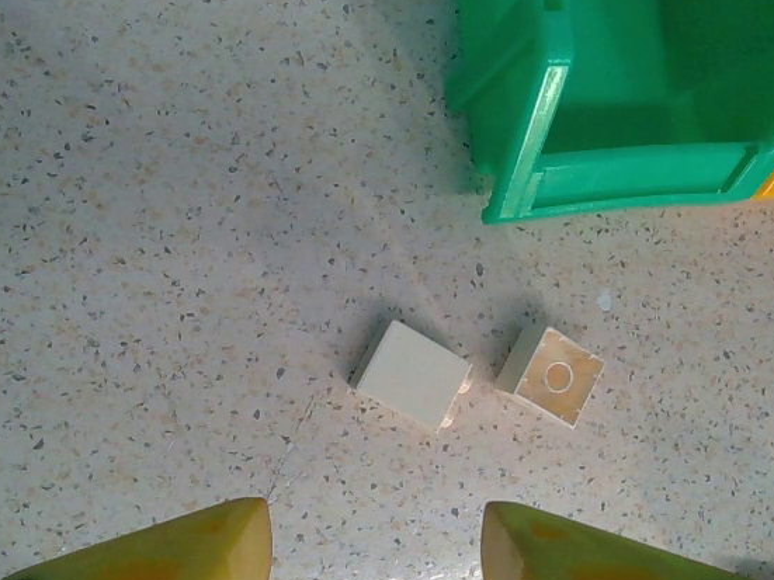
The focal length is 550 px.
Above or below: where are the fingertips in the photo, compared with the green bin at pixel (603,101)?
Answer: below
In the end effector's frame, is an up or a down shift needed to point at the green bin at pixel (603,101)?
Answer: up
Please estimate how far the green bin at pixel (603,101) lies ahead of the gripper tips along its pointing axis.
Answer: 19.9 cm
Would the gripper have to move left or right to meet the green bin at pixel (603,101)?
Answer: right
